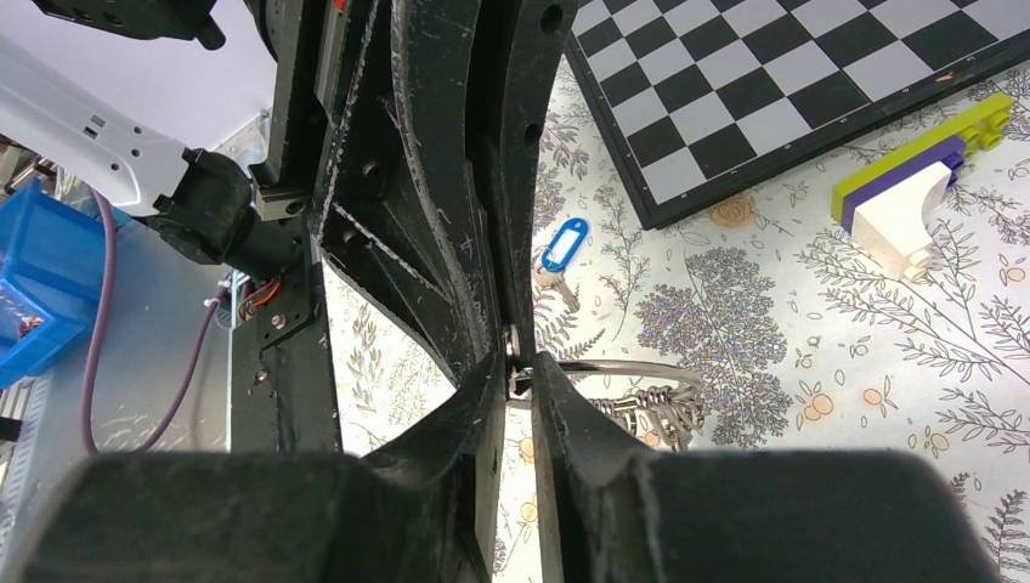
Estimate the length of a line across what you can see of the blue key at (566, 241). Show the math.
Physical span ≈ 5.1 cm
Edge pixels: (547, 271), (582, 217)
Span in pixels = √((582 − 547)² + (271 − 217)²) = 64 px
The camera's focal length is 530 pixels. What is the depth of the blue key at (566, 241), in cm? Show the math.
Distance from the camera = focal length × physical span / span in pixels = 530 × 5.1 / 64 = 42.2 cm
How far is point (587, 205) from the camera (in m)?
0.417
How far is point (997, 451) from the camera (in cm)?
24.7
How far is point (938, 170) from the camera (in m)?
0.280
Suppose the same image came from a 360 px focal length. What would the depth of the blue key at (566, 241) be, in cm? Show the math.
Distance from the camera = focal length × physical span / span in pixels = 360 × 5.1 / 64 = 28.7 cm
